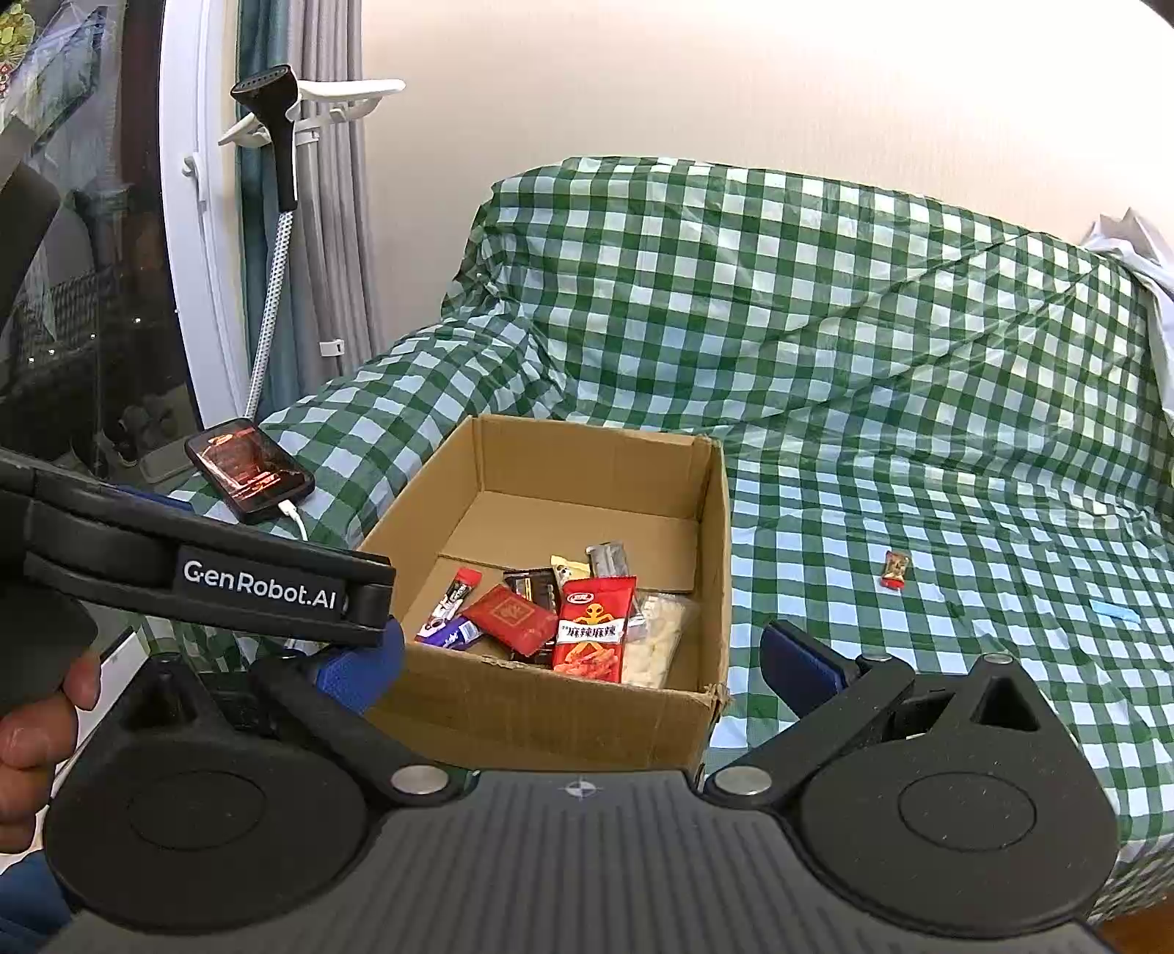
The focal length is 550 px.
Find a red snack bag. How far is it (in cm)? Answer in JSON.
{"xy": [593, 621], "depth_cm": 43.2}
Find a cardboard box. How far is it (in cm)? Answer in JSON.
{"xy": [511, 492], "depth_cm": 65.1}
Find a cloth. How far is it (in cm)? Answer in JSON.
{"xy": [915, 376], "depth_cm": 71.2}
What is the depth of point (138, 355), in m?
1.03
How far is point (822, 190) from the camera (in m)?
0.69
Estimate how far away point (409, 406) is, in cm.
57.7
